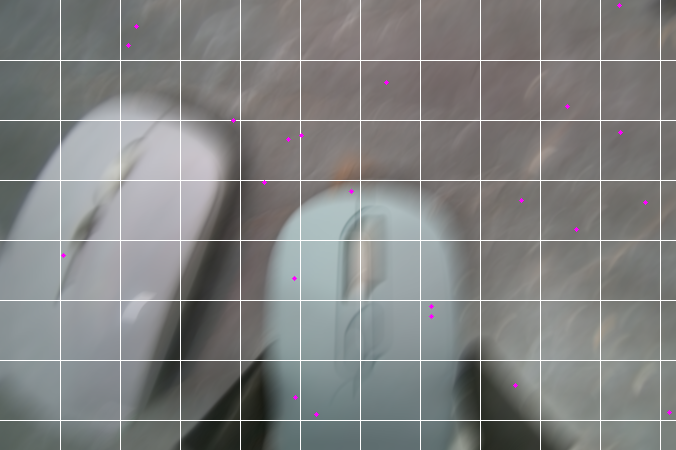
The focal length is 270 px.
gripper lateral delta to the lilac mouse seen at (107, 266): 8 centimetres to the left
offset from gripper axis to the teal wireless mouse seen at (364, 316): 0 centimetres to the left, 3 centimetres up
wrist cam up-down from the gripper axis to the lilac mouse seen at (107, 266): 4 centimetres up
